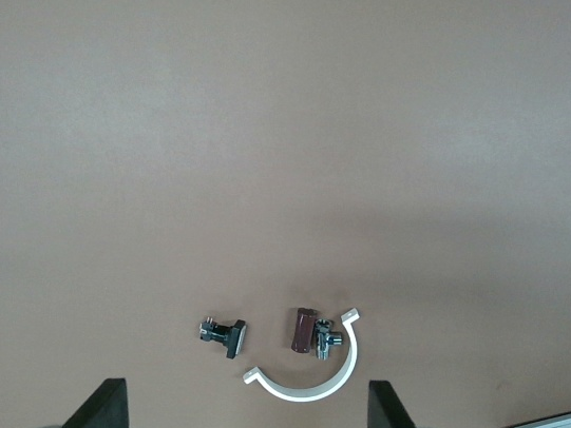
To line up with the small metal fitting at pixel x=231, y=336, the gripper must shift left.
